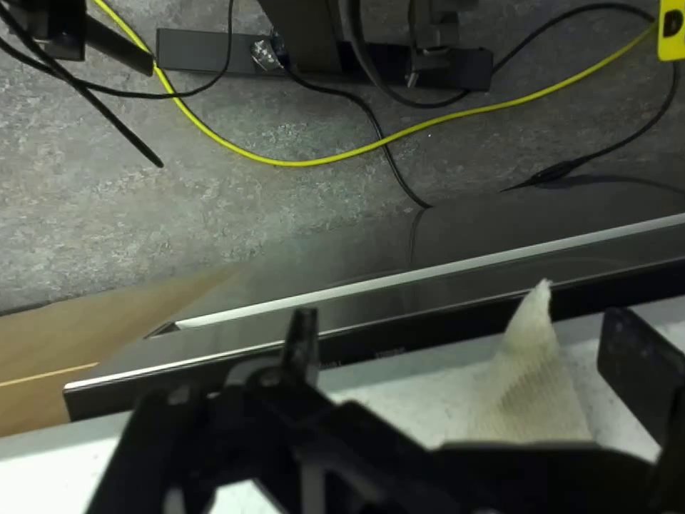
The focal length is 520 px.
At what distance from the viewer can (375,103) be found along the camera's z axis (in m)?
1.07

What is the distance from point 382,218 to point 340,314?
0.84 metres

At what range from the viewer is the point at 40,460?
0.21 m

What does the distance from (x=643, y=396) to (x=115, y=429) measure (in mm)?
187

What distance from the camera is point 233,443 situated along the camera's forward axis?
114mm

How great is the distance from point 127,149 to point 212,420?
112.0 cm

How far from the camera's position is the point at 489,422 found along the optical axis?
0.19 meters

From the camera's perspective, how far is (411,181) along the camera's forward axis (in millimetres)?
1096

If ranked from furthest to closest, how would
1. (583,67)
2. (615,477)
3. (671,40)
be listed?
1. (583,67)
2. (671,40)
3. (615,477)

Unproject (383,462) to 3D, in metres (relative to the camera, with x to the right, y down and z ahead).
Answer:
(0.007, 0.033, 0.084)

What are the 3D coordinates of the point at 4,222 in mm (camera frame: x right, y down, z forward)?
(-729, -75, 1151)

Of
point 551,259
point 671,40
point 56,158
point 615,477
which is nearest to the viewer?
point 615,477

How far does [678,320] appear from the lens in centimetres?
18.6

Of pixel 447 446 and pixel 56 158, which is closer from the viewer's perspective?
pixel 447 446

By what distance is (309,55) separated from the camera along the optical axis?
0.88m

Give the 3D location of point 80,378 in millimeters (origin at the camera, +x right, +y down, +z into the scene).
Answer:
(-136, 63, 275)

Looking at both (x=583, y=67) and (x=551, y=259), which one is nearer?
(x=551, y=259)

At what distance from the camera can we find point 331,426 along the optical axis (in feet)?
0.30

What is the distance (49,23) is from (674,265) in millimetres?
359

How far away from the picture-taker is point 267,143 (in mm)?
1095

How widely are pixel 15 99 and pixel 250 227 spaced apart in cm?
55.2

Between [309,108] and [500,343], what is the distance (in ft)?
3.16
